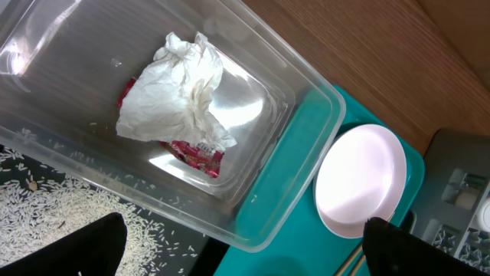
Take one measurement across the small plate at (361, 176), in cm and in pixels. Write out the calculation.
Real size ≈ 18.4 cm
Edges: (335, 233), (387, 129)
Size in pixels = √((387 − 335)² + (233 − 129)²) = 116 px
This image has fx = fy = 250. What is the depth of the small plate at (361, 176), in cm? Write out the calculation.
Depth = focal length × real size / size in pixels = 250 × 18.4 / 116 = 39.7 cm
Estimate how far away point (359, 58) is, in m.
0.386
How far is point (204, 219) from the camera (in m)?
0.271
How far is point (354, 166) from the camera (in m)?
0.401
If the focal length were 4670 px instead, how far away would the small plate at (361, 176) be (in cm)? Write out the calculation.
Depth = focal length × real size / size in pixels = 4670 × 18.4 / 116 = 740.8 cm
